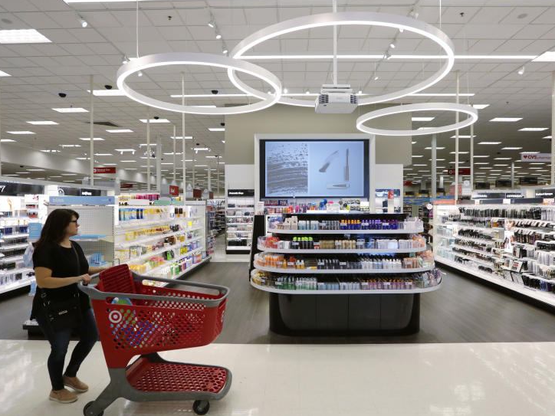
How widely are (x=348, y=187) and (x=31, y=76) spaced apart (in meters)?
8.74

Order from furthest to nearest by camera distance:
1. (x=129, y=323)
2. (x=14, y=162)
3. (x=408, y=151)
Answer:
(x=14, y=162) > (x=408, y=151) > (x=129, y=323)

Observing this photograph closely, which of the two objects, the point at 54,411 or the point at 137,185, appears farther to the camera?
the point at 137,185

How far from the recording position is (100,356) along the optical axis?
4.05m

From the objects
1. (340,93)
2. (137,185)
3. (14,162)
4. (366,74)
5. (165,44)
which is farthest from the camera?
(137,185)

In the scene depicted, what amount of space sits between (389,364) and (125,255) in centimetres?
415

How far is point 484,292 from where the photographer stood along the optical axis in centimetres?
748

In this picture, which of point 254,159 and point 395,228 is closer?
point 395,228

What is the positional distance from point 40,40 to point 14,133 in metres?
10.0

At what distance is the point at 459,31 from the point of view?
6723 mm

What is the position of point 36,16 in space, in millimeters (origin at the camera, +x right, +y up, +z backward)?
(-3962, 3147, -6176)

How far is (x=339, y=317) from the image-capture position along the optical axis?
15.6 feet

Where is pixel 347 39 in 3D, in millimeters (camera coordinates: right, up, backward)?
(1318, 3164, -7051)

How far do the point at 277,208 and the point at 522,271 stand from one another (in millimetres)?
6035

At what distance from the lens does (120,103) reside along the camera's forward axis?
11.0 metres

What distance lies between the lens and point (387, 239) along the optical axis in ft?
16.0

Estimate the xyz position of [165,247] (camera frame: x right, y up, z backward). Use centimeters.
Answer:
(-244, -85, -807)

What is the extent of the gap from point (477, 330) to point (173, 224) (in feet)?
21.8

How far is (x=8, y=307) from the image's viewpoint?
6.20 m

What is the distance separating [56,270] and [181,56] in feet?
8.21

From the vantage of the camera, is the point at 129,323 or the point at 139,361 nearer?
the point at 129,323

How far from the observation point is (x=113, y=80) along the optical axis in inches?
360

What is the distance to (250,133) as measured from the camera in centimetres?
1183
